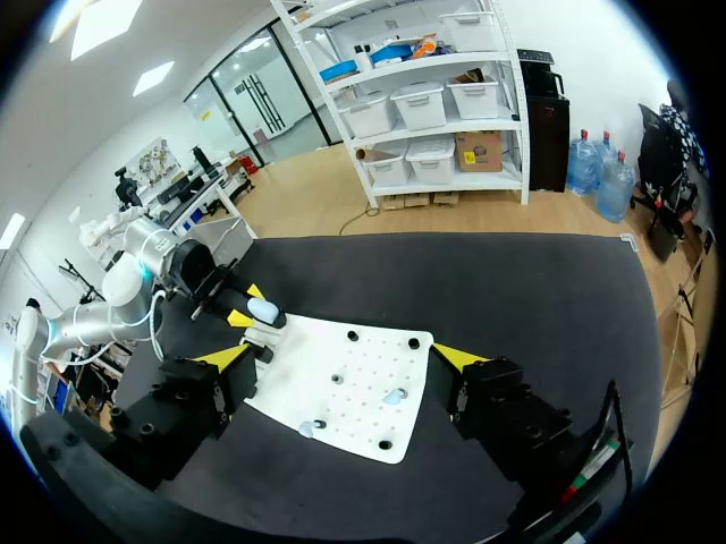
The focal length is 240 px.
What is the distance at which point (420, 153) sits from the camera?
4.504ft

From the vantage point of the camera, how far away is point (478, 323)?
0.252 meters

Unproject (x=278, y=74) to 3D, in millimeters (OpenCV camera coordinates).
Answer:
(-1057, -2880, 2667)

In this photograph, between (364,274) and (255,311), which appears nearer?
(255,311)

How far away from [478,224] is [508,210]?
271mm

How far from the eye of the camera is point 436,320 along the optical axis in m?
0.279

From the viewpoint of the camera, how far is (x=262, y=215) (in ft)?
8.683

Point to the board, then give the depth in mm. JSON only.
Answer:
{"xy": [352, 384], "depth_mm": 256}

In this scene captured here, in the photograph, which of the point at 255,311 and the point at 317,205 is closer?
the point at 255,311

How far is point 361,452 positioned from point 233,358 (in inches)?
7.96

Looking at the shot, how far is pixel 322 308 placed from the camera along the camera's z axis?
1.189 feet

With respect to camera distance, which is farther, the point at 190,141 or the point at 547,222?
the point at 190,141

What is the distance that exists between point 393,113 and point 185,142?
14.371 feet

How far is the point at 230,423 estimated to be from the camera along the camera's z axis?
27.0 centimetres

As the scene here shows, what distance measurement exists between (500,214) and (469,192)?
345 millimetres

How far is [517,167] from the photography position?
131.3cm

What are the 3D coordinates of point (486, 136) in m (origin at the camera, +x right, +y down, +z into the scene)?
(0.863, -0.803, 1.168)

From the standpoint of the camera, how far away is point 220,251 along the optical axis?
50.3cm
